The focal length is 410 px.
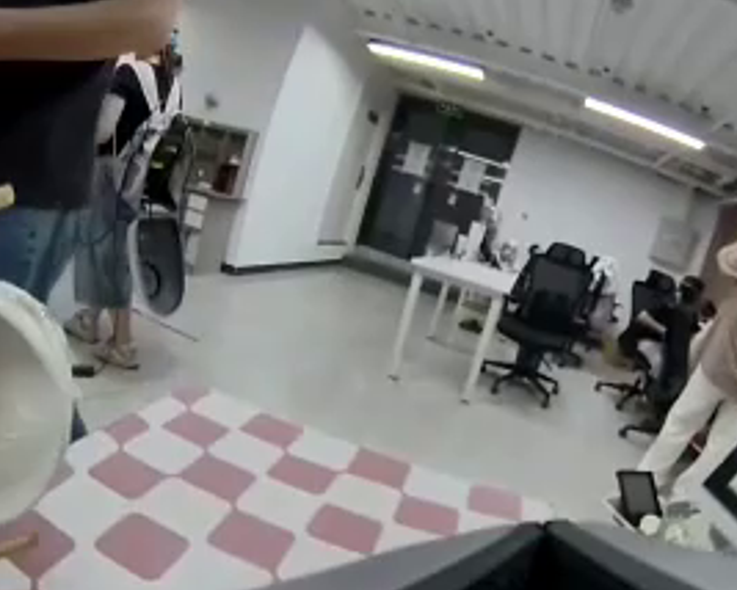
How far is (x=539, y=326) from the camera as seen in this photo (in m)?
2.88

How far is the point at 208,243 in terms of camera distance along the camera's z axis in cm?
389.7

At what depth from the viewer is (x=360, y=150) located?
5.51 metres

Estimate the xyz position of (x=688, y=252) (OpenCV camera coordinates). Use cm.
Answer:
(372.6, -59.9, 394.3)

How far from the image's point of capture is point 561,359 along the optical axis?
12.561 ft

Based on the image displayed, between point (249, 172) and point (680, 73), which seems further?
point (249, 172)

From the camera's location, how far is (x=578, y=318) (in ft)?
9.43

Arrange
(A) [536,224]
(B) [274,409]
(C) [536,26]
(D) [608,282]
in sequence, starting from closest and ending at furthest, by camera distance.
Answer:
(B) [274,409]
(C) [536,26]
(D) [608,282]
(A) [536,224]

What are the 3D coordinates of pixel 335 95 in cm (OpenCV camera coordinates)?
(-45.3, -217.1, 456.4)

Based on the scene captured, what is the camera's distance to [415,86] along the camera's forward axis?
5.09 metres

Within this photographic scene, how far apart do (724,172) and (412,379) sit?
13.777 feet

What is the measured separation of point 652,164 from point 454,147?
2429 mm

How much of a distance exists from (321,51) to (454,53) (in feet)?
4.29

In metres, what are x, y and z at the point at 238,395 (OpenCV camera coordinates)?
(-0.634, 0.468, 2.064)

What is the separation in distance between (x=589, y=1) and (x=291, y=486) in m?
3.45

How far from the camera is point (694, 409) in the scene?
57.63 inches

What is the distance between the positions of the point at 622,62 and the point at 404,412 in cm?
346.5

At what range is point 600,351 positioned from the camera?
4545mm

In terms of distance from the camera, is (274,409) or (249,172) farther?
(249,172)

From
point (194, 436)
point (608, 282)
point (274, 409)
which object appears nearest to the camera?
point (194, 436)

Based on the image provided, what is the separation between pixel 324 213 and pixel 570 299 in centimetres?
326.6

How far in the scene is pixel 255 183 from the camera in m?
4.01

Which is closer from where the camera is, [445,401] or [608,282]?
[445,401]
